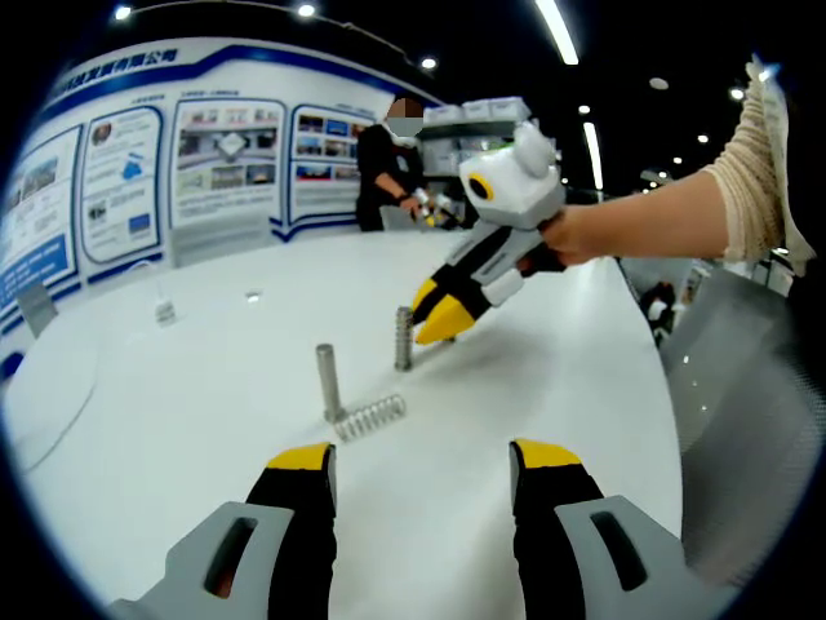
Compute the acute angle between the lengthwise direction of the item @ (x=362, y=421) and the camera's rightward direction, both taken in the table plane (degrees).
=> 40 deg
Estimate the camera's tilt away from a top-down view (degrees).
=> 68 deg
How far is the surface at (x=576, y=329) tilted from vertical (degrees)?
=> 90 deg
